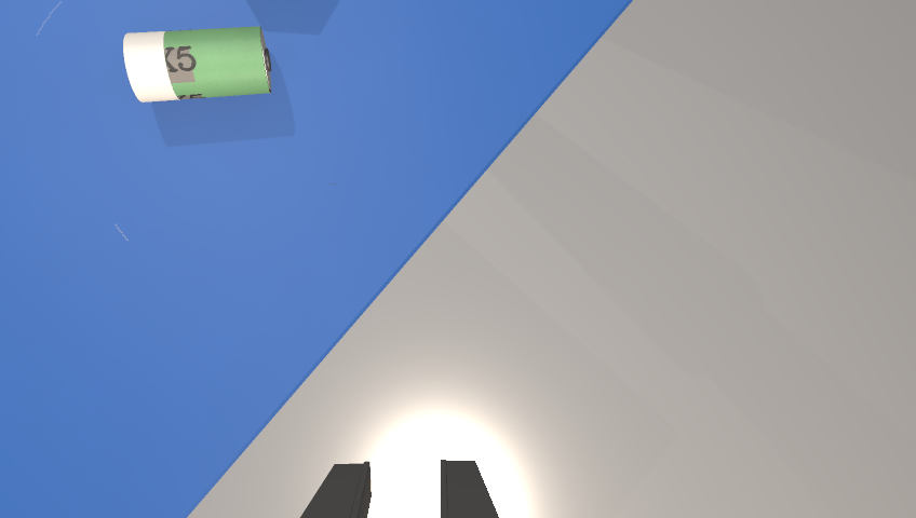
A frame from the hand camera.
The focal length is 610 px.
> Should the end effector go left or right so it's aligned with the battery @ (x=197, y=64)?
left
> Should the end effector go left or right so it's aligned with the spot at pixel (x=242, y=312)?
left
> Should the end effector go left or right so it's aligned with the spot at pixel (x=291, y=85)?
left
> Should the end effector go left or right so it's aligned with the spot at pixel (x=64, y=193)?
left
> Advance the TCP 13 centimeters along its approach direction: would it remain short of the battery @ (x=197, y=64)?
no
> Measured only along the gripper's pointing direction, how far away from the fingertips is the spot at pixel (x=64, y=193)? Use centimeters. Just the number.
11.6
